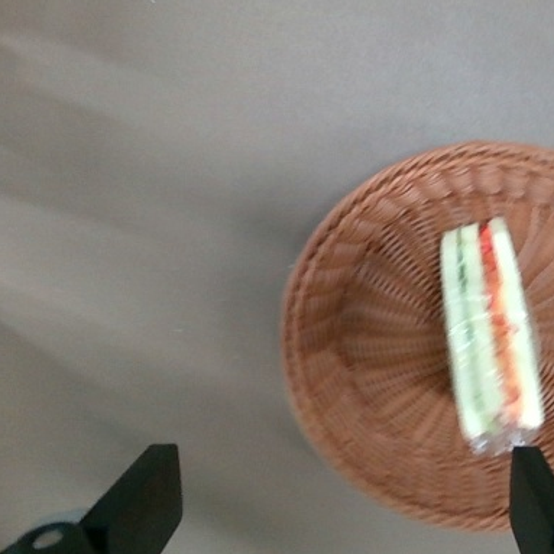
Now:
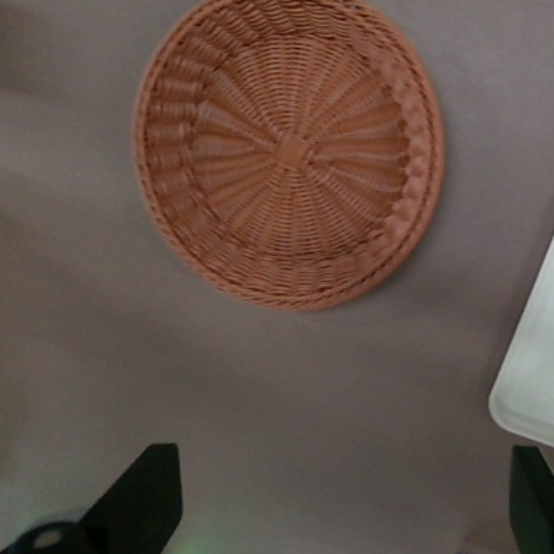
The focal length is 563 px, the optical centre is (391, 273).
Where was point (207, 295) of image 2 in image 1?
[334, 481]
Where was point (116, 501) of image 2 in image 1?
on the gripper
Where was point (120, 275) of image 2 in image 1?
[221, 451]
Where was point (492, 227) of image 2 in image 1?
out of view
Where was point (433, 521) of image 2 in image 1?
out of view
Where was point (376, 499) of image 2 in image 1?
out of view
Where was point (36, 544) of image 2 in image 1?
on the gripper
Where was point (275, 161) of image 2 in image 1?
hidden
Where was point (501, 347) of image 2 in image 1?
out of view
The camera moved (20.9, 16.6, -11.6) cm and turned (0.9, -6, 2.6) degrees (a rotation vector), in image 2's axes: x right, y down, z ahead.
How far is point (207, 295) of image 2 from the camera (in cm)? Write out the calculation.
In image 1: (334, 481)
Lens distortion: small
With the camera's turn undone = (334, 481) rotated by (-0.9, 6, -2.6) degrees = (403, 491)
Shift in x = 403 - 207 = 196 px
Pixels from centre = 403 - 391 = 12 px
Depth = (focal length * move right - pixels from centre * move ahead) / shift = (563 * 20.9 - 12 * (-11.6)) / 196 = (11766.7 - (-139.2)) / 196 = 11905.9 / 196 = 60.7 cm
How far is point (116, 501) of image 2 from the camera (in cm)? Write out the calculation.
In image 1: it moves with the camera, so can't triangulate
Depth ~ 11.7 cm
